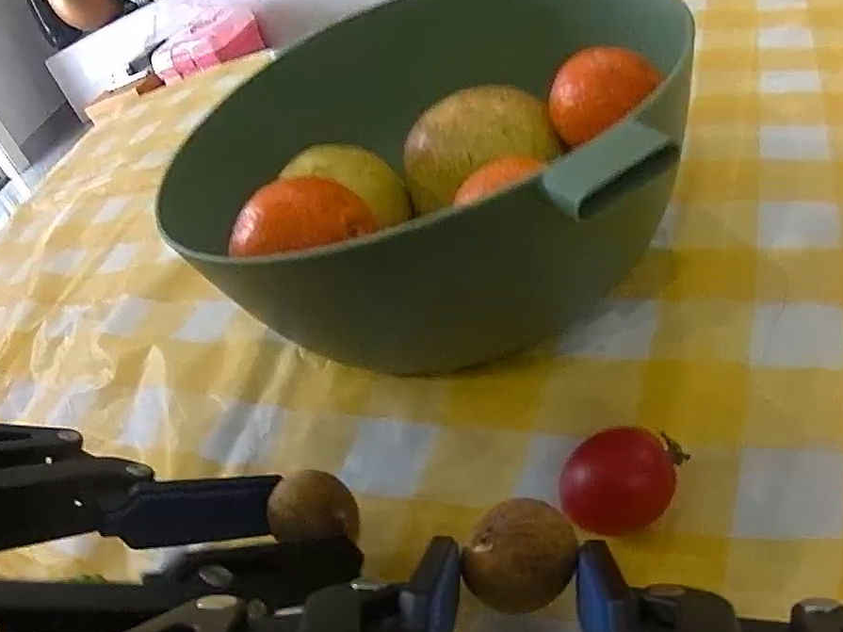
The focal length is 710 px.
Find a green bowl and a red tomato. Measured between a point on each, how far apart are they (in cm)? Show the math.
Green bowl: at (485, 280), depth ≈ 18.2 cm
Red tomato: at (616, 484), depth ≈ 17.5 cm
Offset in the image plane ≈ 6.2 cm
Depth offset = 18.2 - 17.5 = 0.7 cm
Straight-line distance = sqrt(offset in the image plane^2 + depth offset^2) = sqrt(6.2^2 + 0.7^2) = 6.2 cm
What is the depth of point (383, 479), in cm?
22.0
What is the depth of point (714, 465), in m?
0.191
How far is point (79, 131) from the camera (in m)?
2.084
